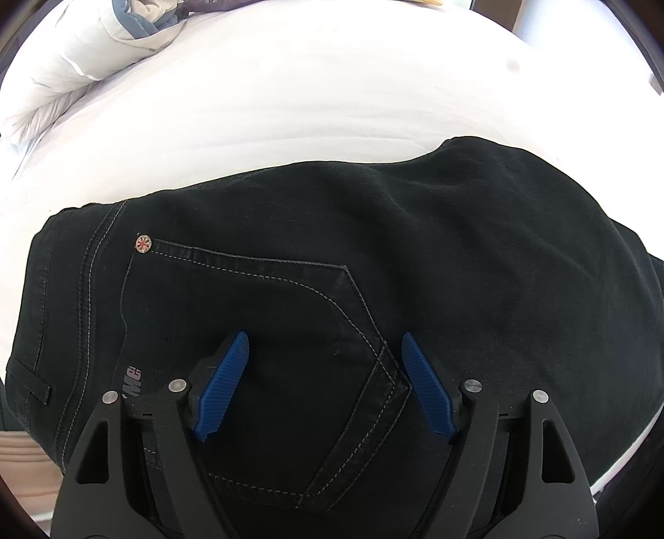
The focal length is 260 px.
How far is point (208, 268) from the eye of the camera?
143 mm

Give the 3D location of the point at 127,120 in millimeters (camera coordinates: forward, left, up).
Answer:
(242, 287, 214)

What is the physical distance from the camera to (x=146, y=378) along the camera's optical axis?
11.4cm

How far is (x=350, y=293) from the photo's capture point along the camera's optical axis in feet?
0.45

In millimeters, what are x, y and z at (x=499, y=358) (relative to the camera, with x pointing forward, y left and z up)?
(131, -111, -57)

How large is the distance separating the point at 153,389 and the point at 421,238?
0.18 m

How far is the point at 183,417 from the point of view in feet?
0.20

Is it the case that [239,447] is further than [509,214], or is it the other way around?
[509,214]

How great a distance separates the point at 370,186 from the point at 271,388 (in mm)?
132

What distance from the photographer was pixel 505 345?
134mm

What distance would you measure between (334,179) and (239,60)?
28.2 cm

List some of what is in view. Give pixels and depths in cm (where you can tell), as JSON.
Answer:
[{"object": "back pocket", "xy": [257, 331], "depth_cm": 13.3}, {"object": "white bed", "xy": [290, 103]}, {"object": "black pants", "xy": [373, 265], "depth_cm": 14.6}]

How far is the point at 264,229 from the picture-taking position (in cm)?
15.1

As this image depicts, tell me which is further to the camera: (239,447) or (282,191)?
(282,191)

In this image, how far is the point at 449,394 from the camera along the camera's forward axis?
0.08 m

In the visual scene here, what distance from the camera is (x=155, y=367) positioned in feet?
0.39

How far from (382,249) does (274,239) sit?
6.3cm
